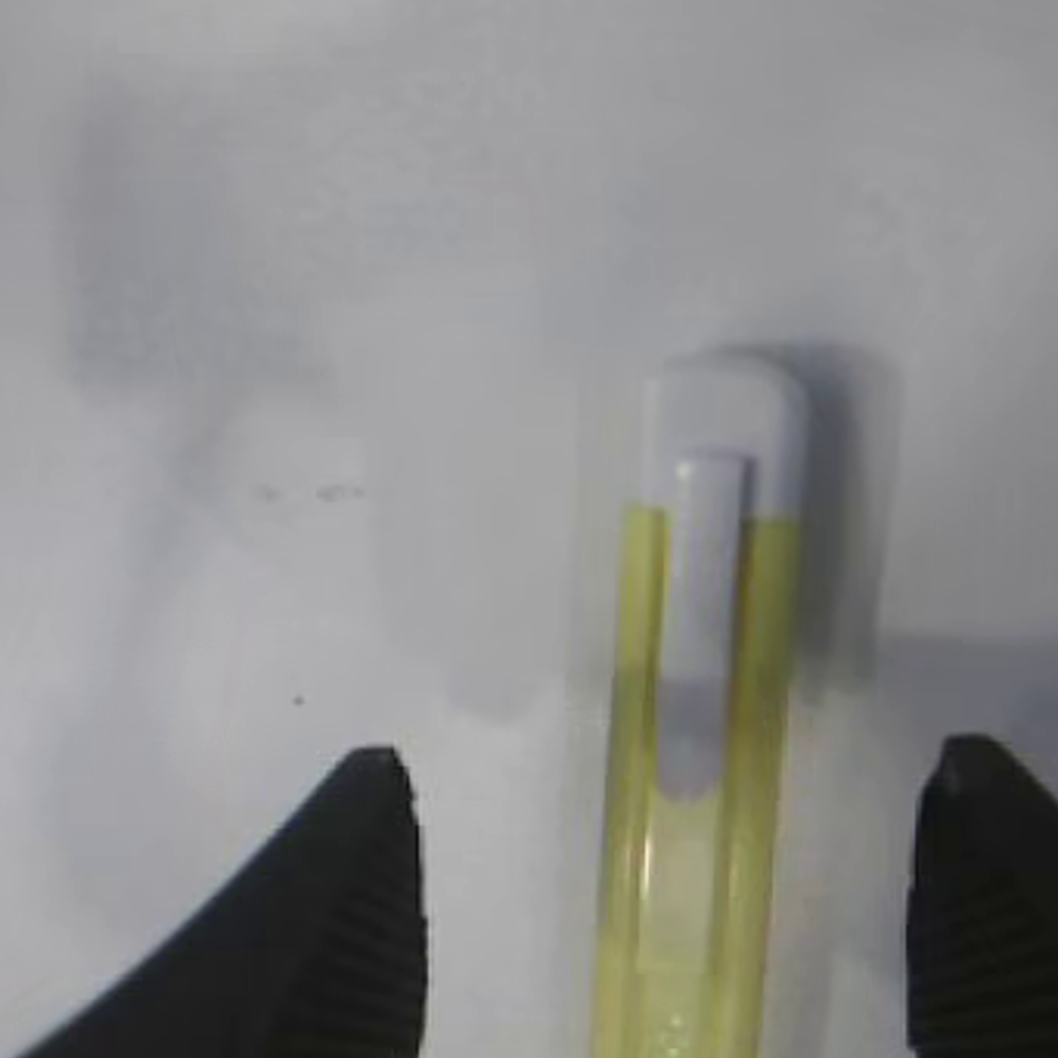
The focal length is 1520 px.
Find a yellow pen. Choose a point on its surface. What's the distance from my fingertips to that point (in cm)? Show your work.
Where the fingertips would meet: pixel (654, 786), depth ≈ 12.1 cm
Yellow pen: pixel (715, 513), depth ≈ 12.9 cm
Ahead = object depth - fingertip depth = 12.9 - 12.1 = 0.8 cm
Right of the fingertips ≈ 0.5 cm
Down from the fingertips ≈ -2.1 cm
Distance = √(ahead² + right² + down²) = √(0.8² + 0.5² + (-2.1)²) = 2.3 cm
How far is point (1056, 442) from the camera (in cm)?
13.1
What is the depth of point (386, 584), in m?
0.14
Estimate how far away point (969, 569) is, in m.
0.13
